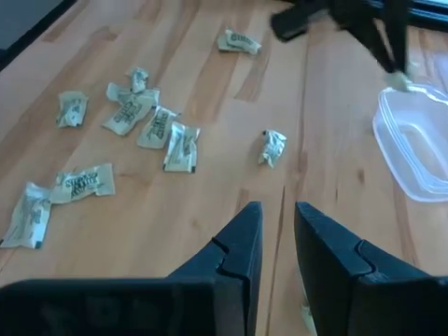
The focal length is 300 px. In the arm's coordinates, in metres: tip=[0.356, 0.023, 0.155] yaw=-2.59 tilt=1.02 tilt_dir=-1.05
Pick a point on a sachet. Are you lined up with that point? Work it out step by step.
Sachet: at (399, 84)
Going straight down, the gripper lands at: (255, 318)
Gap right in the picture ≈ 0.126 m
Gap up in the picture ≈ 0.180 m
Picture right, in the arm's axes = (cos(yaw), sin(yaw)) = (cos(-2.59), sin(-2.59)) = (-0.852, -0.524)
Picture up, in the arm's axes = (-sin(yaw), cos(yaw)) = (0.524, -0.852)
Move = gap right × picture right + gap up × picture up = 0.126 × (-0.852, -0.524) + 0.180 × (0.524, -0.852) = (-0.013, -0.219) m
New position = tip + move = (0.356, 0.023) + (-0.013, -0.219) = (0.343, -0.196) m
Distance to move = √((-0.013)² + (-0.219)²) = 0.219 m
Lined up (within 0.02 m)? 0.219 ≥ 0.02, so no
